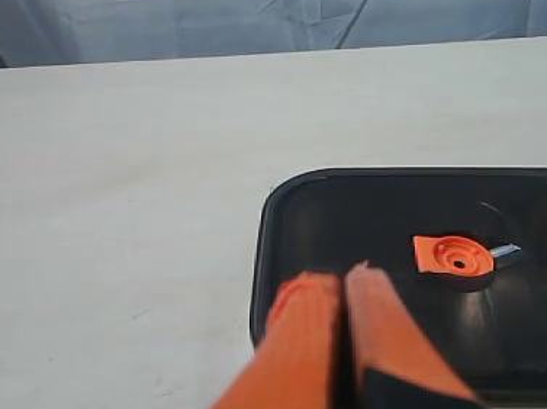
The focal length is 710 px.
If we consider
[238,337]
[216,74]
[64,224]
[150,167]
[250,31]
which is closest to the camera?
[238,337]

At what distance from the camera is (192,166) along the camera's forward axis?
0.513m

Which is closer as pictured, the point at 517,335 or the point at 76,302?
the point at 517,335

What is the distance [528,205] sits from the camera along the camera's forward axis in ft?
1.255

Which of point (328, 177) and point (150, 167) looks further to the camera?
point (150, 167)

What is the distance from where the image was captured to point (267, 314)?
0.304 meters

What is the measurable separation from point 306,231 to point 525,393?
13.0cm

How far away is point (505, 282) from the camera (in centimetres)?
31.3

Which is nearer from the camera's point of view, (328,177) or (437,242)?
(437,242)

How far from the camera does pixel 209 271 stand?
42.3cm

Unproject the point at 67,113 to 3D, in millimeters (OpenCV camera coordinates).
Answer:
(-162, -73, 579)

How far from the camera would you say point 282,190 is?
37.7cm

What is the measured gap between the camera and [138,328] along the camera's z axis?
390 mm

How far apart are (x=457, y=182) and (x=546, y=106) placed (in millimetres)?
236

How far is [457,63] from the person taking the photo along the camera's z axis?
644 mm

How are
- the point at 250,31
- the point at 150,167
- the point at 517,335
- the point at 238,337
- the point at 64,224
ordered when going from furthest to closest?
the point at 250,31
the point at 150,167
the point at 64,224
the point at 238,337
the point at 517,335

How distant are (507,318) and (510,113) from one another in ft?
1.019

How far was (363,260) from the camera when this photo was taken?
0.332 meters

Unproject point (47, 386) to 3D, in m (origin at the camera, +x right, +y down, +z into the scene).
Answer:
(-0.106, 0.085, 0.363)

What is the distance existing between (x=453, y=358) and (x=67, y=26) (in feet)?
1.840

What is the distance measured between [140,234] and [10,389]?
12.1cm

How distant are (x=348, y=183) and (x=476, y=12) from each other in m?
0.439

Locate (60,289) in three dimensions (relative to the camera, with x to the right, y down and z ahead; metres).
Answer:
(-0.117, 0.046, 0.417)
